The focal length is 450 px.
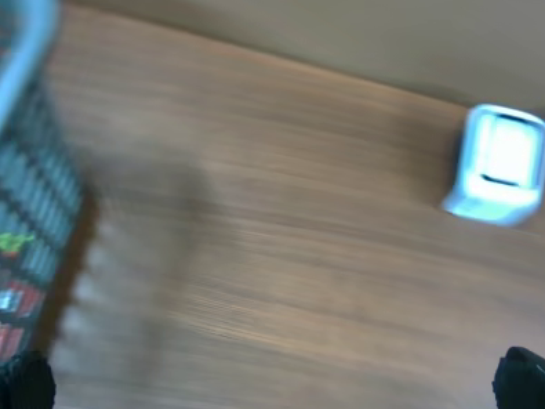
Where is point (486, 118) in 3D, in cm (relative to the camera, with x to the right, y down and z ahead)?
(25.3, -10.2, 52.8)

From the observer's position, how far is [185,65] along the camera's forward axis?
0.604 metres

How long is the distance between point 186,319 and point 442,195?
0.356 metres

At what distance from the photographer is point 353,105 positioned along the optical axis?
0.615m

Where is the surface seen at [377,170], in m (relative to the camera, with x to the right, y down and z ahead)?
(0.137, -0.044, 0.584)

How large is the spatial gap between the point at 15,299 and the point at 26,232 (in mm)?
59

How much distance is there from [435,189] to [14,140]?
478 millimetres

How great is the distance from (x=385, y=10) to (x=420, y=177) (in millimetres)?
211

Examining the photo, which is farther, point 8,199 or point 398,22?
point 398,22

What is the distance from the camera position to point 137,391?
455mm

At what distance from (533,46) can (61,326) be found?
62.1 cm

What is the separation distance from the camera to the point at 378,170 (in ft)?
1.916

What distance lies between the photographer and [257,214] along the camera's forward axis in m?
0.541

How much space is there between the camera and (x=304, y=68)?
62.7cm

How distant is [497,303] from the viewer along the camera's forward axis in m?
0.538

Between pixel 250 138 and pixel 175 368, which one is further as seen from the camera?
pixel 250 138

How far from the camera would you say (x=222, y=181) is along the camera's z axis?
0.552 metres

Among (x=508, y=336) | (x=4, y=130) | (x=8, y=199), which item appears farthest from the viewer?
(x=508, y=336)

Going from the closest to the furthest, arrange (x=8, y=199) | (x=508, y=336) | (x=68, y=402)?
(x=8, y=199) < (x=68, y=402) < (x=508, y=336)

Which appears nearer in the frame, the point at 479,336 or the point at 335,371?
the point at 335,371

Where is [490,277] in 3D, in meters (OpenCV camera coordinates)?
(0.271, 0.090, 0.549)

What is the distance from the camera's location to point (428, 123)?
0.620 m

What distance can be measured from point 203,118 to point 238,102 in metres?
0.051
